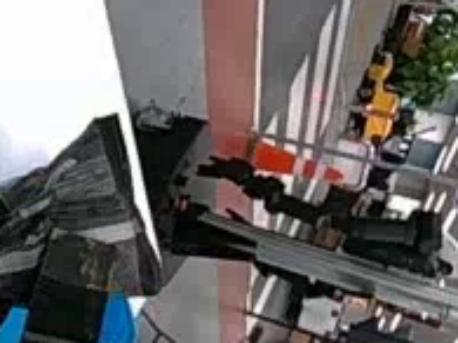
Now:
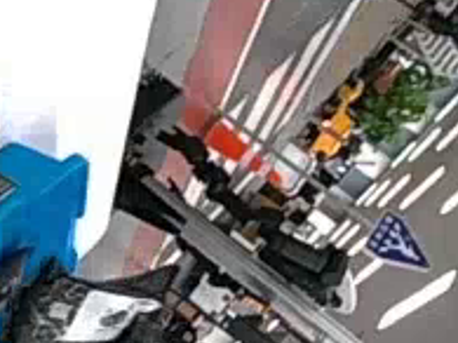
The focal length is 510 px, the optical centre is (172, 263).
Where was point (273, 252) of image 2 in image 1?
[355, 240]
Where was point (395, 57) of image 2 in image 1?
[414, 17]
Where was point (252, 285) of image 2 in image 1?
[347, 282]
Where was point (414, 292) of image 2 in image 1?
out of view
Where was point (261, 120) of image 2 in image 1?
[301, 127]
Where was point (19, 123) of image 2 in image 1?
[3, 164]
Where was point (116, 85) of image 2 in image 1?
[99, 102]
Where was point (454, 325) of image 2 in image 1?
out of view
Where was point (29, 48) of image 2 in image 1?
out of view
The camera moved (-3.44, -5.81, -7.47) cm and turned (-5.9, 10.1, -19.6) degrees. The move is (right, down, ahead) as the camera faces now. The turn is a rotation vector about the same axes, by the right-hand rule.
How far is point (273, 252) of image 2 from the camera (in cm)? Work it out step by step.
In image 1: (355, 240)
Lens distortion: small
Without the rotation = (355, 240) rotated by (5.9, -10.1, 19.6) degrees = (267, 236)
Shift in y = 236 - 252 = -16 px
Pixels from centre = 236 - 263 = -27 px
Depth = (focal length · move down - pixels from centre · move ahead) / shift = (510 · (-5.81) - (-27) · (-7.47)) / (-16) = (-2963.1 - 201.69) / (-16) = -3164.79 / (-16) = 197.8 cm
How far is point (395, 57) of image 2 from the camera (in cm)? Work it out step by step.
In image 1: (414, 17)
Lens distortion: small
Without the rotation = (414, 17) rotated by (5.9, -10.1, 19.6) degrees = (394, 52)
Shift in y = 52 - 57 = -5 px, too small to triangulate
Estimated depth ≈ 1072.4 cm
